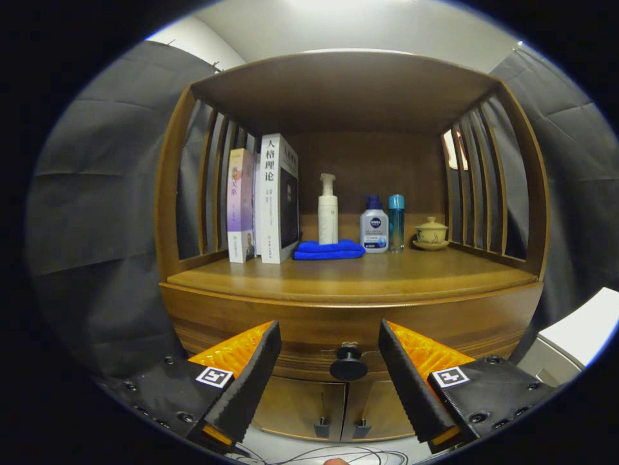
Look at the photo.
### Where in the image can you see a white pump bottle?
x=327, y=209

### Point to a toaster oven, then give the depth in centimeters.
Not visible.

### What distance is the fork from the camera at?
No fork in view.

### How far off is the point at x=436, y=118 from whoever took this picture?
~37.0 cm.

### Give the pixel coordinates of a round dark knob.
x=348, y=365

